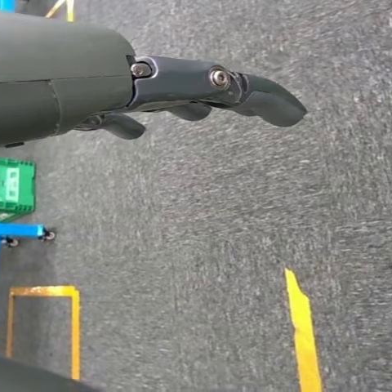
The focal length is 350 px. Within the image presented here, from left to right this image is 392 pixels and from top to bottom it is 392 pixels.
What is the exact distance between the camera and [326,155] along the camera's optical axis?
1.885 feet

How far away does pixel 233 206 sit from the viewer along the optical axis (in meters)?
0.69

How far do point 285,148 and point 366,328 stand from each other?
313mm

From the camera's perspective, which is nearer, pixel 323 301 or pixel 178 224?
pixel 323 301

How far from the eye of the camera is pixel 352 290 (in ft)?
1.73

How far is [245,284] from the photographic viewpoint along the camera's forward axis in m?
0.65

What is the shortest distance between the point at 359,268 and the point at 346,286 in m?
0.03

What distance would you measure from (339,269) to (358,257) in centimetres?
3.5

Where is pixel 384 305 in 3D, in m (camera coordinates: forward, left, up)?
(0.496, -0.264, -0.154)

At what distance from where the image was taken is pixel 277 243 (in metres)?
0.62

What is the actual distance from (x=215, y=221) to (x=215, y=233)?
2.3 cm

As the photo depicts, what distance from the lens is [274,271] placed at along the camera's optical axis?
2.022 feet

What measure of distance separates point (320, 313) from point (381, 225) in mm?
164

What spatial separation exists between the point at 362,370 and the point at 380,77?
43.2 centimetres

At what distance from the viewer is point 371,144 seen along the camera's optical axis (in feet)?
1.74

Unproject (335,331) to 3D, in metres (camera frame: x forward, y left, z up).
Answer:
(0.536, -0.211, -0.206)

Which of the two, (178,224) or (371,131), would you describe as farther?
(178,224)

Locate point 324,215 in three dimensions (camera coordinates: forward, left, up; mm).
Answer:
(568, -206, -32)

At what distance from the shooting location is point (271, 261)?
0.62 meters

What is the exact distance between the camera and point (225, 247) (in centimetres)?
69.1
